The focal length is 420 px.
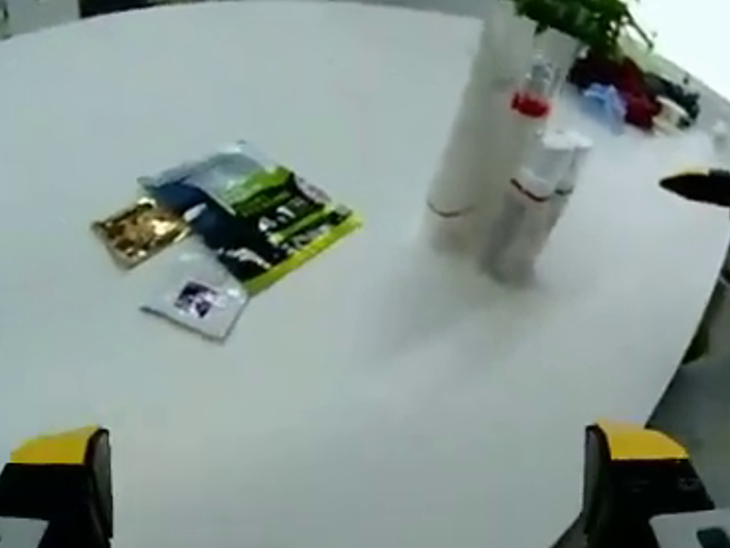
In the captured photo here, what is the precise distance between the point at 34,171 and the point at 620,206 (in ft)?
2.238

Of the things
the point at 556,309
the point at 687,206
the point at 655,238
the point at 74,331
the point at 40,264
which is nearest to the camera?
the point at 74,331

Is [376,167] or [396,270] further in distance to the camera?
[376,167]

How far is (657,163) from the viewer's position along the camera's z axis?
677mm

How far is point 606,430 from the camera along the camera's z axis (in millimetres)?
99

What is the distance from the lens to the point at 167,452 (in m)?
0.183

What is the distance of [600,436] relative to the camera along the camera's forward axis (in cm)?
9.8

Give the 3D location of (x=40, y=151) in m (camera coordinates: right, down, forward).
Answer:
(-0.334, -0.124, 0.323)

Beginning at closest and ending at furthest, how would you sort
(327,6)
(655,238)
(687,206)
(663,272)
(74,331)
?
(74,331) < (663,272) < (655,238) < (687,206) < (327,6)

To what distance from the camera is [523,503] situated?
0.201 m

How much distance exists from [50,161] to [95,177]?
0.070 metres

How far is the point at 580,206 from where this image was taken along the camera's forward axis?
0.450m

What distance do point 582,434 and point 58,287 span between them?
0.367 meters

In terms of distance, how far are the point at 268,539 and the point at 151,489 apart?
0.204ft

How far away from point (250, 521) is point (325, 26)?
899mm

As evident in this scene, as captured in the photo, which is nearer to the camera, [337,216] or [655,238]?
[337,216]

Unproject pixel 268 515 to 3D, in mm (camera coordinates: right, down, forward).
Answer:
(-45, 117, 175)

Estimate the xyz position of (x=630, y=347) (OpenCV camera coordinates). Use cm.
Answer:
(22.8, 6.5, 30.3)

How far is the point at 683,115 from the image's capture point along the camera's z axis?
0.880 meters

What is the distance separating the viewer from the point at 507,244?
30.3 centimetres

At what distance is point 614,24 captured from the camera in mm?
753

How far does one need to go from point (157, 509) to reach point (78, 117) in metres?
0.432

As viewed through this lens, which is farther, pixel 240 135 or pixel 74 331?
pixel 240 135
